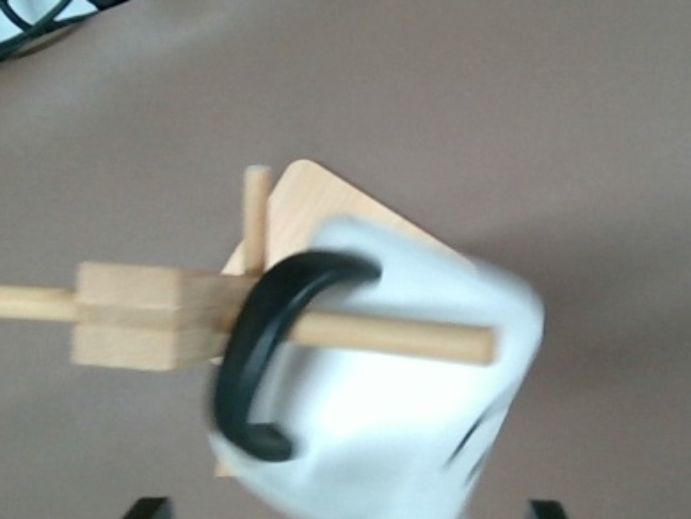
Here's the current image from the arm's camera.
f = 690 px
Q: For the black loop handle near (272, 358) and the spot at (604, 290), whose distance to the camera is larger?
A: the spot at (604, 290)
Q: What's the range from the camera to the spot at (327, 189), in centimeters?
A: 50.1 cm
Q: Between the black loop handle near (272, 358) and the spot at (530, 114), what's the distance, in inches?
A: 14.5 in
